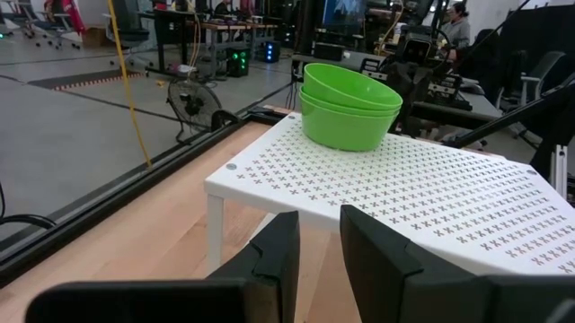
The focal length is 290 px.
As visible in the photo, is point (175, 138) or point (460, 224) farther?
point (175, 138)

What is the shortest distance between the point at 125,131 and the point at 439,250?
2.713 meters

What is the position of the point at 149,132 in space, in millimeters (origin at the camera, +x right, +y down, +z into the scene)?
(-1186, -272, 2448)

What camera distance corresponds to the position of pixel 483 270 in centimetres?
18.4

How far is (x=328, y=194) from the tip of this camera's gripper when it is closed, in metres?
0.121

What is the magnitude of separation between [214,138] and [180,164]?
0.419ft

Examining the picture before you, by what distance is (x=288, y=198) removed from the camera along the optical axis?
8.48 inches

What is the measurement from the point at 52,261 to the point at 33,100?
334.2 cm

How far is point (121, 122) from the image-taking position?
2587 millimetres

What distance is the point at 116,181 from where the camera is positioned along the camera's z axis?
1.810m

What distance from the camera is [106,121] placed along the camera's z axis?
2.566m

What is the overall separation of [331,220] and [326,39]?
1263mm

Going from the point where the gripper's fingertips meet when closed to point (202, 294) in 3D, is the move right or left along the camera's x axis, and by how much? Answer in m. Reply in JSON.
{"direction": "left", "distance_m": 0.021}

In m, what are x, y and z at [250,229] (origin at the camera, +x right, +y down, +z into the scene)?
(-0.060, 0.098, 0.439)

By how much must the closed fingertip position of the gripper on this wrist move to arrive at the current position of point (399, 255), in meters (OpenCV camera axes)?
(0.015, 0.002, -0.042)

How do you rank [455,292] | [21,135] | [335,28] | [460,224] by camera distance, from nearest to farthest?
1. [455,292]
2. [460,224]
3. [335,28]
4. [21,135]

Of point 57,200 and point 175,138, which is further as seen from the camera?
point 175,138

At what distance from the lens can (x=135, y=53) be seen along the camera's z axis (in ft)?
12.974

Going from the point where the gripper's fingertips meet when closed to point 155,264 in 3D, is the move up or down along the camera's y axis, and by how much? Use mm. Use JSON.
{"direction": "down", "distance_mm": 103}

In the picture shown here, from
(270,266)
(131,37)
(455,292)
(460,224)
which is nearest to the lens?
(455,292)

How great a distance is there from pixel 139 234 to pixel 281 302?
1.302 ft

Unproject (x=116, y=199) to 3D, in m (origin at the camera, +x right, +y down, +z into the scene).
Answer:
(-0.260, 0.053, 0.433)

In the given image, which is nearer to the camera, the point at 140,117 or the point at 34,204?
the point at 34,204

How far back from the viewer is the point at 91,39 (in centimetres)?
425.4

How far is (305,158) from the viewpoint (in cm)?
28.2

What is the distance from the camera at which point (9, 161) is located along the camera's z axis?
1849 mm

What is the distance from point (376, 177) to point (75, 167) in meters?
2.201
